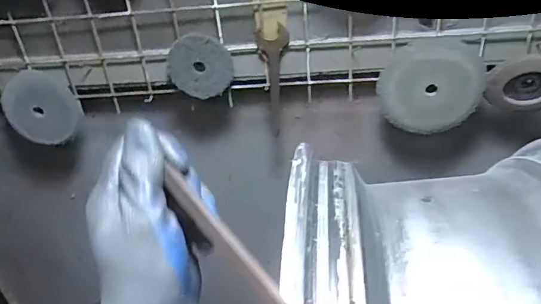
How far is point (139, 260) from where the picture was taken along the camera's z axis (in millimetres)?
265

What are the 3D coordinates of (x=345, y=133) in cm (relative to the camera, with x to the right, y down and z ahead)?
(11.2, -2.8, 69.1)

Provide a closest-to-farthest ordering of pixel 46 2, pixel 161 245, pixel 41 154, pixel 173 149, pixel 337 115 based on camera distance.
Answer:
pixel 161 245, pixel 173 149, pixel 46 2, pixel 337 115, pixel 41 154

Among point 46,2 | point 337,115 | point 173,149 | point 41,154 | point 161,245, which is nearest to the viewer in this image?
point 161,245

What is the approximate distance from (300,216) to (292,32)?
33.2 cm

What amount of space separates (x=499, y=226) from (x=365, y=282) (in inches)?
4.40

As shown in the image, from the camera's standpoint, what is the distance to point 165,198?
0.286 m

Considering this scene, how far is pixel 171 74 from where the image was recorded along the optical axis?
59.1cm

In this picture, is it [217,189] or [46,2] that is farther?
[217,189]

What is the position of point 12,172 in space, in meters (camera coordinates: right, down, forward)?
(-0.425, 0.034, 0.761)

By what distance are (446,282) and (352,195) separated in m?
0.086

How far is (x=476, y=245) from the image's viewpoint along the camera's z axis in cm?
30.7

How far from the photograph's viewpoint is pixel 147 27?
58.0cm

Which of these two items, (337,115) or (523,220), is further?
(337,115)

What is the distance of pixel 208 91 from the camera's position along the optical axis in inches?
23.50

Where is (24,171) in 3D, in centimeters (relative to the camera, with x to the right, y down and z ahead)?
(-40.6, 3.2, 76.3)

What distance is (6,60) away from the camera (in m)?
0.627

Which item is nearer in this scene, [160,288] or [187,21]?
[160,288]

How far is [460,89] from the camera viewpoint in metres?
0.571

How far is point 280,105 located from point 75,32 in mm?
280

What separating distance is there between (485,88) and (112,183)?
0.466 metres

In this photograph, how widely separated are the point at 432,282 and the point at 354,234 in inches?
2.20

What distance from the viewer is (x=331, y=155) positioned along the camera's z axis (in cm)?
72.1
